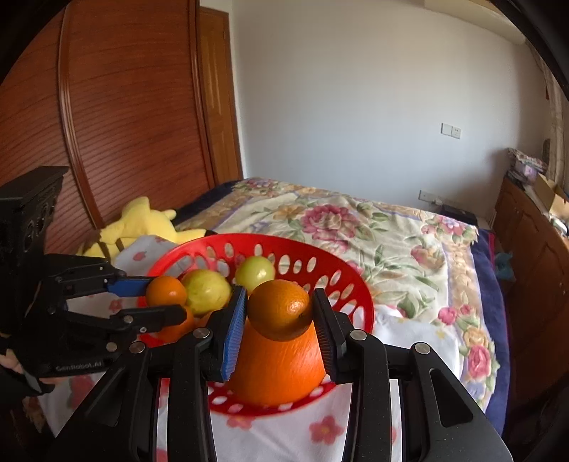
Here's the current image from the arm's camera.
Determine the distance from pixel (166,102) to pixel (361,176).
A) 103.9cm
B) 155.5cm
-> B)
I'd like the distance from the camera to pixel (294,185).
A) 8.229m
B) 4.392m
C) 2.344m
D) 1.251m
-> D)
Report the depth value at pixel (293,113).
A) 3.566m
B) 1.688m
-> B)
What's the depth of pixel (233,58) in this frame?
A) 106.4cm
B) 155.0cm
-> B)
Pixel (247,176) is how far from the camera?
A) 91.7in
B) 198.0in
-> A)
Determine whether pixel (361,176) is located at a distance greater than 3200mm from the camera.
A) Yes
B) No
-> B)
